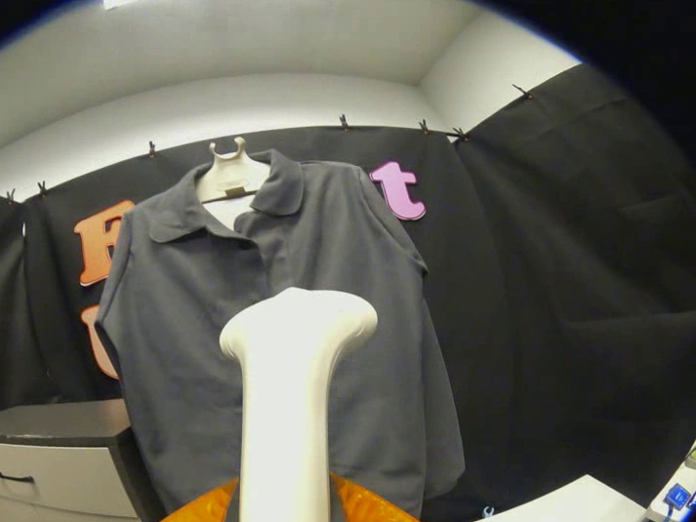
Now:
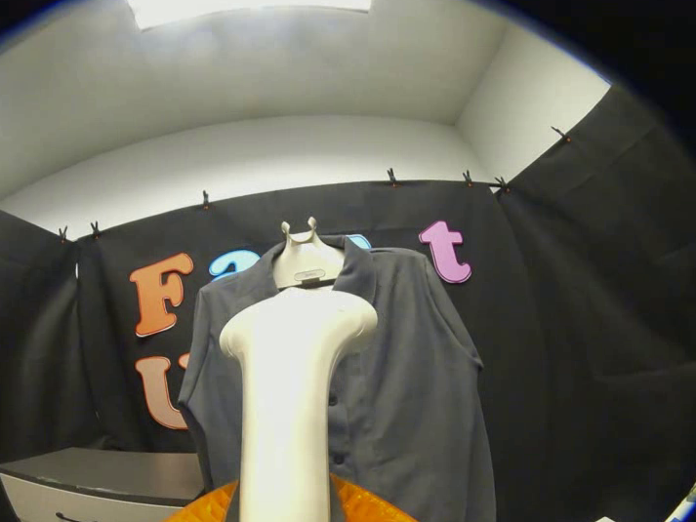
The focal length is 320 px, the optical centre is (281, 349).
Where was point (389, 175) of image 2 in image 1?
[342, 120]
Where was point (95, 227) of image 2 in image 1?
[42, 187]
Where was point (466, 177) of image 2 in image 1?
[422, 125]
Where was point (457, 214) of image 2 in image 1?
[411, 158]
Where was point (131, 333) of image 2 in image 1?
[76, 283]
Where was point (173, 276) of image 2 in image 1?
[116, 223]
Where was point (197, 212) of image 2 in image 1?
[143, 162]
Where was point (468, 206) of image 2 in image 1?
[423, 151]
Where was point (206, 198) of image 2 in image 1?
[152, 148]
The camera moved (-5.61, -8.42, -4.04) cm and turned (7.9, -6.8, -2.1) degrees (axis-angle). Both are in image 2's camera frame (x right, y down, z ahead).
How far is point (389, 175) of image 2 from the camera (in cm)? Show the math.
Match in image 1: (342, 120)
Lens distortion: too large to triangulate
Depth ≈ 113.5 cm
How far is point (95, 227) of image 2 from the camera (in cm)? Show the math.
Match in image 1: (42, 187)
Lens distortion: too large to triangulate
Depth ≈ 125.3 cm
